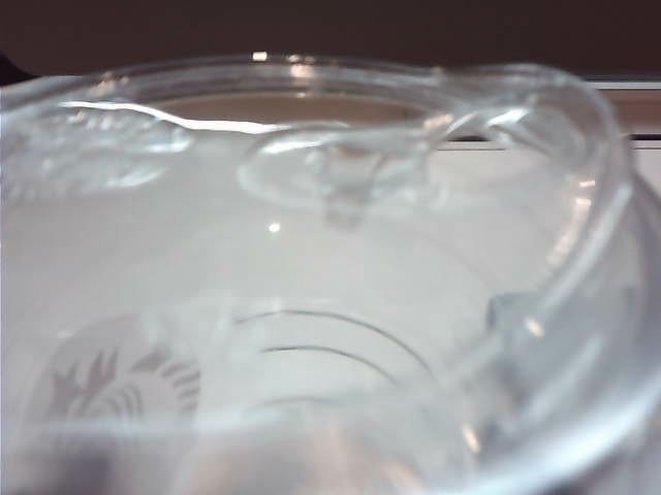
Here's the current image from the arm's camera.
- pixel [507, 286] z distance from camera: 0.31 m
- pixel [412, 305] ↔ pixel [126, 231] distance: 0.21 m
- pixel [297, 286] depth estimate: 0.31 m
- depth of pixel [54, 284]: 0.30 m
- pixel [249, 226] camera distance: 0.35 m
